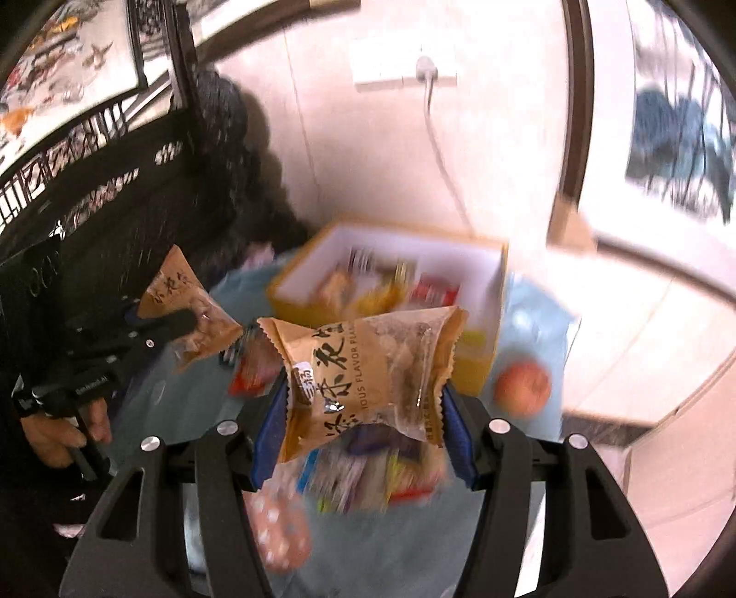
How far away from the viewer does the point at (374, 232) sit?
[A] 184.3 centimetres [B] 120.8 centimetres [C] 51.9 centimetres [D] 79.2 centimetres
C
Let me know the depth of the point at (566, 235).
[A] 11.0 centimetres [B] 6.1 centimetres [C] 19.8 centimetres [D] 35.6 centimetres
D
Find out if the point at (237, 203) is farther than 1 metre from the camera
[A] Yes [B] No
B
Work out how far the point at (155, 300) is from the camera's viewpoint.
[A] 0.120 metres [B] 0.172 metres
B
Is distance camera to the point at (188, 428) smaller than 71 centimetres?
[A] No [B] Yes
B
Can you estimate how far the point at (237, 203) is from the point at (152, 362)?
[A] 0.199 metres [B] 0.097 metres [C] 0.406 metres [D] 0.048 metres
C
